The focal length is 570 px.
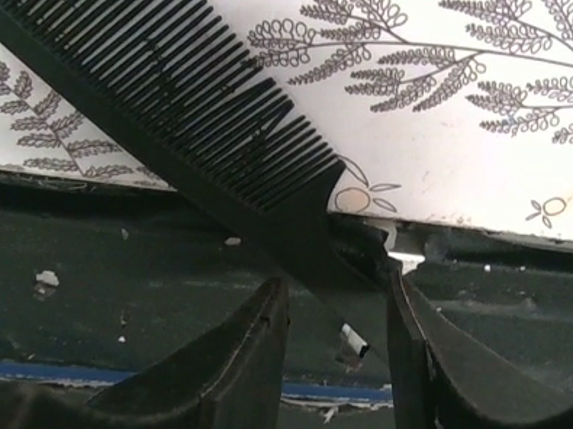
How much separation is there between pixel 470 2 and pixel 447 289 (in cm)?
8.2

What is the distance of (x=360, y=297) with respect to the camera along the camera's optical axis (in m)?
0.157

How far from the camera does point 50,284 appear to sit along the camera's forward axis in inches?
6.34

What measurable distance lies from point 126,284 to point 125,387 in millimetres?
83

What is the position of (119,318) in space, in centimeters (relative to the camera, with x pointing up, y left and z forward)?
(-3.0, 4.8, 16.9)

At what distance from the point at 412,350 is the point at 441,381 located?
0.016m

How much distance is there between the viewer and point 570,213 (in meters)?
0.141

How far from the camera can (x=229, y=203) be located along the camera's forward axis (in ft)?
0.447

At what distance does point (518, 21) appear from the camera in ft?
0.363

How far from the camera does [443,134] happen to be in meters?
0.127

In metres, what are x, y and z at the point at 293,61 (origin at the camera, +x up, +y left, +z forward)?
(0.031, -0.002, 0.117)

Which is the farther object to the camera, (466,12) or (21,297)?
(21,297)

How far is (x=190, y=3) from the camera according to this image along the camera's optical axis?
0.111m

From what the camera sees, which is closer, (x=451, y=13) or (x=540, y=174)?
(x=451, y=13)

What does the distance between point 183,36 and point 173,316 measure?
0.085 metres

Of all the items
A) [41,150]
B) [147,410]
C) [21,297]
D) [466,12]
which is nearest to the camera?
[147,410]

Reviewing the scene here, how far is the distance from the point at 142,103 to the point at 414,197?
6.6 cm

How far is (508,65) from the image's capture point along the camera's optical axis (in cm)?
11.7

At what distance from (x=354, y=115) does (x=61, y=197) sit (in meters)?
0.073

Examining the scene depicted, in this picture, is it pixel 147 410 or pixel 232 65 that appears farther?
pixel 232 65

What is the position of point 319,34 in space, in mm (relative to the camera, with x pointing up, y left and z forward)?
(36, -7, 114)

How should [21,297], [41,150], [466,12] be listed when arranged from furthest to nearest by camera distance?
1. [21,297]
2. [41,150]
3. [466,12]

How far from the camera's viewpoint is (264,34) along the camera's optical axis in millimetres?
114
